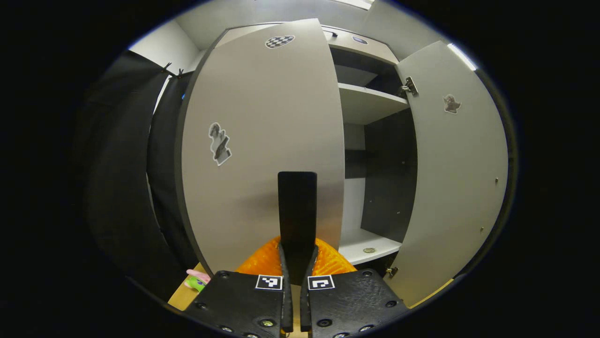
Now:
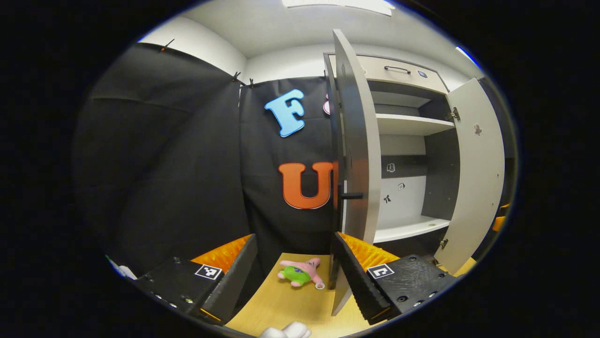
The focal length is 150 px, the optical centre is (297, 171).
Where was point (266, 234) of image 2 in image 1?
[182, 240]
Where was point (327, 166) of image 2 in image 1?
hidden
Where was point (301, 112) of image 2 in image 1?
hidden
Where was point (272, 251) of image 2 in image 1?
[189, 260]
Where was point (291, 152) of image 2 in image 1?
hidden
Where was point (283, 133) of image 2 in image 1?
hidden
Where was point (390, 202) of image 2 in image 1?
hidden
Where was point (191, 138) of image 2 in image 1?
[108, 133]
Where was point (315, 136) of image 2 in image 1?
hidden
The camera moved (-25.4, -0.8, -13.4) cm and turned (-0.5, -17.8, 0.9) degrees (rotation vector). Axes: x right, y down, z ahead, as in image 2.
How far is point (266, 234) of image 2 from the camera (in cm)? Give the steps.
Match in image 1: (182, 240)
Lens distortion: too large to triangulate
Depth ≈ 93.6 cm
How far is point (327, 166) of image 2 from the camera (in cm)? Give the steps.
Match in image 1: hidden, so can't triangulate
Depth ≈ 86.2 cm
